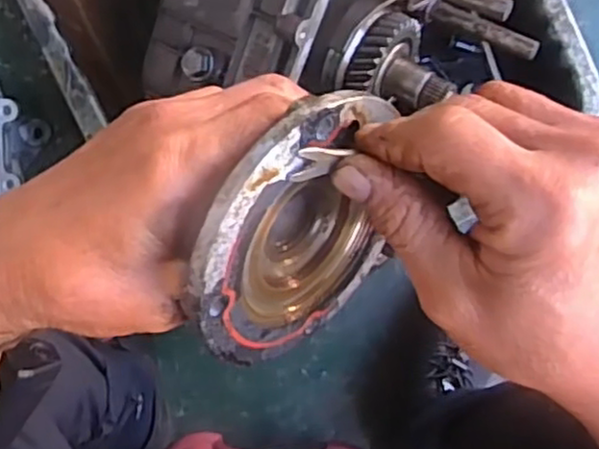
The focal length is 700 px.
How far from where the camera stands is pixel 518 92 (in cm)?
23.6

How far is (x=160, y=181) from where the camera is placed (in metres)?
0.230

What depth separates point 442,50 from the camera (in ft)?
2.382

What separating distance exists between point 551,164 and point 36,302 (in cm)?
17.4

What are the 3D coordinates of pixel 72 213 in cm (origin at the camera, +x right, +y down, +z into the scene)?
(-7.7, -0.4, 23.6)

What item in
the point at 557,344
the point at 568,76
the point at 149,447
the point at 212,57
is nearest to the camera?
the point at 557,344

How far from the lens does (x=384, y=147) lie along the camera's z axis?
0.759 ft

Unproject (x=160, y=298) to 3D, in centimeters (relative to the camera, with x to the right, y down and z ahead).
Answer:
(-4.9, 2.6, 24.8)

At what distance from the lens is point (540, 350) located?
0.224m

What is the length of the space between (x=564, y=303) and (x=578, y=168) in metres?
0.040

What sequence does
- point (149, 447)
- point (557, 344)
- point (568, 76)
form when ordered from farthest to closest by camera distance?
point (149, 447) → point (568, 76) → point (557, 344)

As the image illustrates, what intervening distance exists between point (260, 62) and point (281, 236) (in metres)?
0.293

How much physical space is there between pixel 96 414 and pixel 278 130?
1.378 feet

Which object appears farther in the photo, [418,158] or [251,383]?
[251,383]

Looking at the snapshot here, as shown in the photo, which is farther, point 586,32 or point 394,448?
point 586,32

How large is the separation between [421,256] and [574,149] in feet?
0.187

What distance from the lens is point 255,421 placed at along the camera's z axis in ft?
2.499

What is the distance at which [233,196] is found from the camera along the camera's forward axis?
22.2 cm

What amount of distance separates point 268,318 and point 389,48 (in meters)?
0.329

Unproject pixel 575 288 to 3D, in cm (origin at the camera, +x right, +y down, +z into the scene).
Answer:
(8.2, 1.9, 20.8)

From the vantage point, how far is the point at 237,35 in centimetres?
55.7

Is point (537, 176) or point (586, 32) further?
point (586, 32)

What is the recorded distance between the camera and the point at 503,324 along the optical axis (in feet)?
0.718
